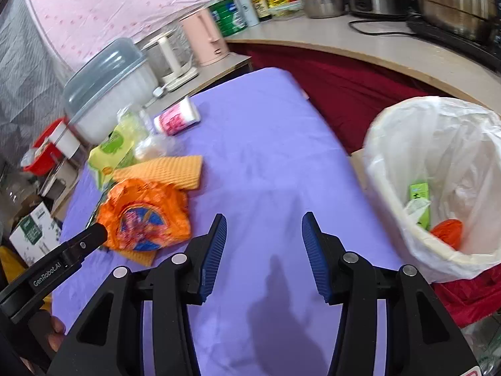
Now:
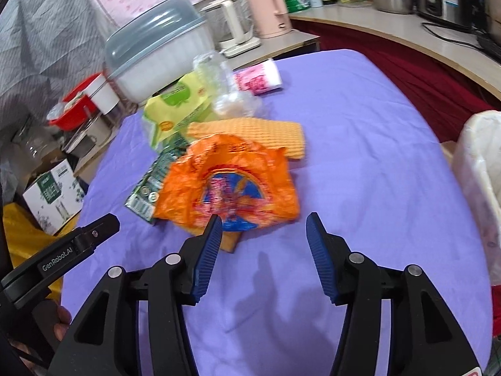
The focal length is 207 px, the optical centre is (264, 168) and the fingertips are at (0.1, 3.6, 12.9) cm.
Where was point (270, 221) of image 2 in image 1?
[169, 242]
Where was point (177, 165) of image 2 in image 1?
[102, 205]
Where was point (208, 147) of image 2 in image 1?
[120, 190]
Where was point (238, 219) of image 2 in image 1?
[146, 241]
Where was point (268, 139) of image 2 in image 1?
[169, 176]
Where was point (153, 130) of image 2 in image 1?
[97, 176]
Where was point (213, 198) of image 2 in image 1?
[127, 228]
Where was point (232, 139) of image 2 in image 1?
[137, 182]
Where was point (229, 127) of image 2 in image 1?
[142, 169]
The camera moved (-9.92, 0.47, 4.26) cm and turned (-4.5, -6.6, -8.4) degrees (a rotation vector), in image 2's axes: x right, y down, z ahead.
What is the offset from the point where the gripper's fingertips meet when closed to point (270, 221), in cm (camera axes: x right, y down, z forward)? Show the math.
Same point in image 1: (169, 242)
Lens distortion: too large to triangulate
Estimated depth ≈ 18.3 cm
Right of the camera = (x − centre x) × depth / focal length = (270 − 264) × 18.3 / 207 = 0.5 cm
Down from the camera = (y − centre y) × depth / focal length = (221 − 168) × 18.3 / 207 = 4.7 cm
From the fingertips = (right, down, depth) − fingertips = (0.5, 4.7, 18.3) − (0.1, 3.6, 12.9) = (0.4, 1.1, 5.4) cm
Between the fingers? no
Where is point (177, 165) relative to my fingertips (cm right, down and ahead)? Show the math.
Same point in image 1: (102, 205)
Lens distortion: too large to triangulate
Estimated depth ≈ 17.5 cm
Right of the camera ≈ -7.8 cm
Down from the camera ≈ -0.3 cm
From the fingertips = (right, down, depth) − fingertips = (-7.8, -0.3, 17.5) − (0.1, 3.6, 12.9) = (-7.9, -3.9, 4.6) cm
Between the fingers? no
